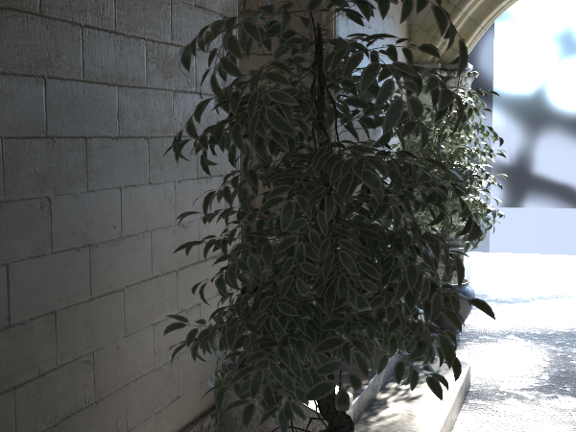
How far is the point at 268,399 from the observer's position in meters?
1.88

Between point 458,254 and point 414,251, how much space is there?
0.13m

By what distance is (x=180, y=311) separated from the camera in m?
2.65

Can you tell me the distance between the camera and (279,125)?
1.73 metres

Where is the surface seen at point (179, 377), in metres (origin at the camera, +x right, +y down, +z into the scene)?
(-0.34, 0.51, 2.64)

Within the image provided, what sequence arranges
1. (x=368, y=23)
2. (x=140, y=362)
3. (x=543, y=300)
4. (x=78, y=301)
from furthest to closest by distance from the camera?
(x=543, y=300) > (x=368, y=23) > (x=140, y=362) > (x=78, y=301)

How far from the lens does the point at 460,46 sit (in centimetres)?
189

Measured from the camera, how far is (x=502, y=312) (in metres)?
6.00

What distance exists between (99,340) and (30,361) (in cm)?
30

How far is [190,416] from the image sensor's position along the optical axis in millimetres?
2733

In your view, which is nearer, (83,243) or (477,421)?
(83,243)

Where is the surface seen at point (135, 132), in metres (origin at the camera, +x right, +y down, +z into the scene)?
(-0.42, -0.23, 2.35)

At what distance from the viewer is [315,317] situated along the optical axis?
1962 millimetres

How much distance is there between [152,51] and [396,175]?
84 centimetres

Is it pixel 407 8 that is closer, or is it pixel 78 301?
pixel 407 8

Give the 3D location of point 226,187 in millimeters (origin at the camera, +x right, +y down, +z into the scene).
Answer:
(-141, -64, 1925)

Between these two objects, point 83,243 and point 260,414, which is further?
point 260,414

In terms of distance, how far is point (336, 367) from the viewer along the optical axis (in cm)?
178

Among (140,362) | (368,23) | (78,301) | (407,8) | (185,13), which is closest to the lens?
(407,8)

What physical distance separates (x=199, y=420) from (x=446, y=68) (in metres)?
4.16

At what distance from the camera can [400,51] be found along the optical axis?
5.94 meters

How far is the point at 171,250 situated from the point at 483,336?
3173 millimetres

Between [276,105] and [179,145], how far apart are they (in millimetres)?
245
